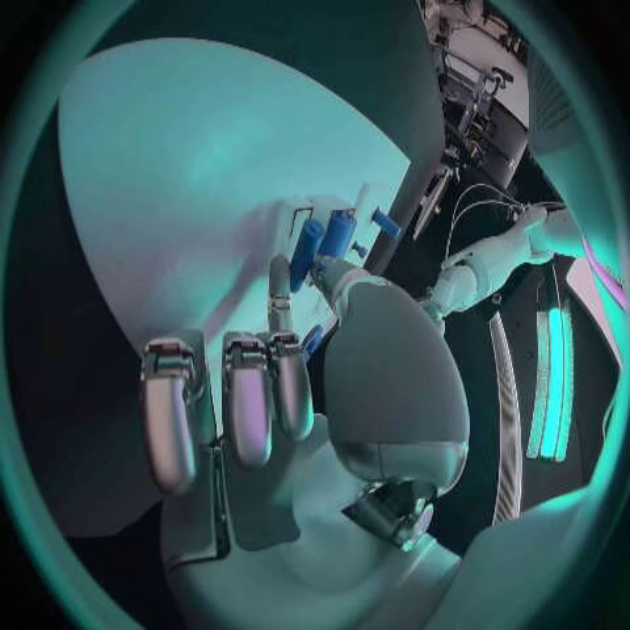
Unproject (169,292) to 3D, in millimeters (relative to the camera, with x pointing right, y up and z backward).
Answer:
(-79, 10, -80)

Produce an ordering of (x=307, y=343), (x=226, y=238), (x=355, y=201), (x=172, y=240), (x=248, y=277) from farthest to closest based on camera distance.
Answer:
(x=307, y=343) → (x=355, y=201) → (x=248, y=277) → (x=226, y=238) → (x=172, y=240)

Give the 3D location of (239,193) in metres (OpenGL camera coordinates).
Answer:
(-0.039, 0.053, -0.083)

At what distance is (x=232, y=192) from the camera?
0.08 meters

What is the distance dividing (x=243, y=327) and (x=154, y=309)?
0.09 m

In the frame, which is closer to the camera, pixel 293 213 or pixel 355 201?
pixel 293 213

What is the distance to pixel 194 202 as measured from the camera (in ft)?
0.22

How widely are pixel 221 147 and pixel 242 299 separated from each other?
3.62 inches

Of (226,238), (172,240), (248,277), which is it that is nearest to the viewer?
(172,240)

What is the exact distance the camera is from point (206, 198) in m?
0.07

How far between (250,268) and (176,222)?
0.06 metres

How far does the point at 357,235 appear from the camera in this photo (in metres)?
0.23

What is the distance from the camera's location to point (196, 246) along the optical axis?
0.08 m

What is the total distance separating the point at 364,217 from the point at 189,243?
0.675 ft

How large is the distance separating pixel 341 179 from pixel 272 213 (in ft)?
0.25

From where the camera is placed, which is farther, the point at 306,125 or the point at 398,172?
the point at 398,172

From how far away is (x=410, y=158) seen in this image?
0.23m

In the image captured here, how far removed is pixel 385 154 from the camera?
166 millimetres

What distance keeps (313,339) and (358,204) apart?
0.722ft

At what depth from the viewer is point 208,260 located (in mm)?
92

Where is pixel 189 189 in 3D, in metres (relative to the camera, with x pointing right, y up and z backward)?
(-0.055, 0.046, -0.062)

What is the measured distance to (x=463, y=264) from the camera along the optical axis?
336 millimetres
